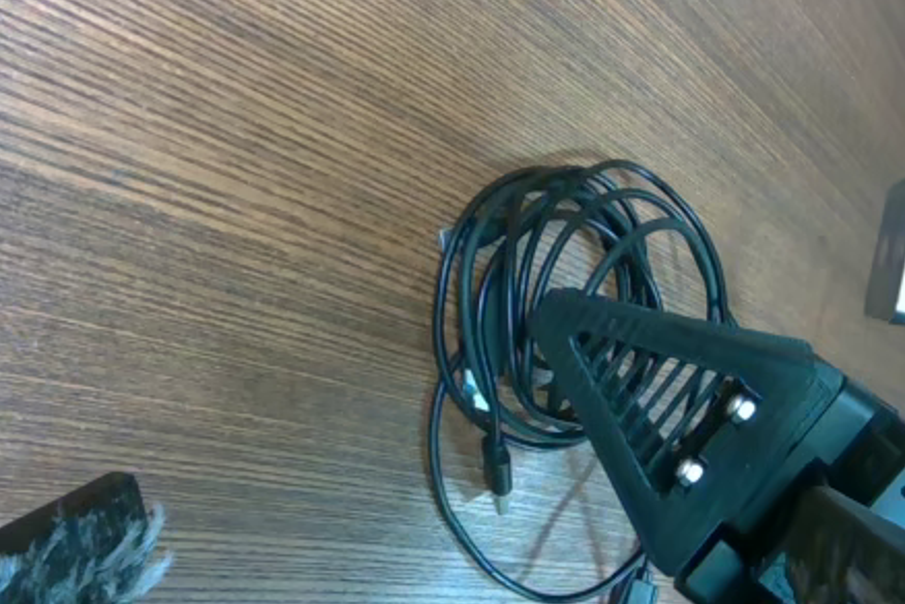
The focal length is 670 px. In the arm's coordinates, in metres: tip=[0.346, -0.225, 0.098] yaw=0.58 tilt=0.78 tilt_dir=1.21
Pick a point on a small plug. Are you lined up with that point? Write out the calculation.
Small plug: pixel (496, 451)
Where the gripper would land if lowered straight down: (218, 389)
Error right in the picture ≈ 0.095 m
Error up in the picture ≈ -0.031 m
Picture right, in the arm's axes = (cos(yaw), sin(yaw)) = (cos(0.58), sin(0.58)) = (0.836, 0.548)
Picture up, in the arm's axes = (-sin(yaw), cos(yaw)) = (-0.548, 0.836)
Move = error right · picture right + error up · picture up = 0.095 · (0.836, 0.548) + (-0.031) · (-0.548, 0.836) = (0.096, 0.026) m
Goal = tip + move = (0.346, -0.225) + (0.096, 0.026) = (0.442, -0.199) m
Length of the move = √(0.096² + 0.026²) = 0.099 m
Lined up (within 0.02 m)? 0.099 ≥ 0.02, so no
